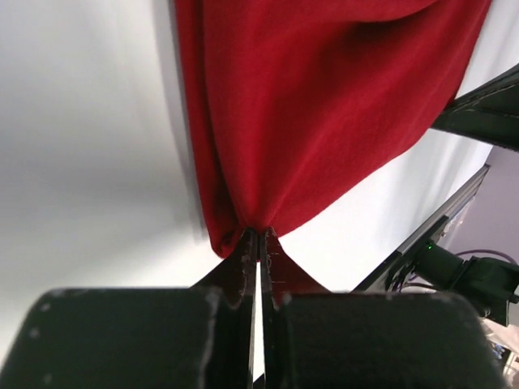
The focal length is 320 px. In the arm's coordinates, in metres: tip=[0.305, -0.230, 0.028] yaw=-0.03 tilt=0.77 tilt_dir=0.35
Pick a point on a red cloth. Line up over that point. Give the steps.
Red cloth: pixel (309, 92)
Going straight down, the gripper lands at: (246, 222)
Error right in the picture ~ 0.048 m
Error up in the picture ~ 0.051 m
Picture right, in the arm's axes = (cos(yaw), sin(yaw)) = (cos(-0.03), sin(-0.03)) = (1.000, -0.030)
Picture up, in the arm's axes = (-sin(yaw), cos(yaw)) = (0.030, 1.000)
Move = error right * picture right + error up * picture up = 0.048 * (1.000, -0.030) + 0.051 * (0.030, 1.000) = (0.050, 0.050) m
Goal = tip + move = (0.305, -0.230) + (0.050, 0.050) = (0.355, -0.180) m
Length of the move = sqrt(0.050**2 + 0.050**2) = 0.071 m
Lined up before moving (within 0.02 m)? 0.071 >= 0.02, so no
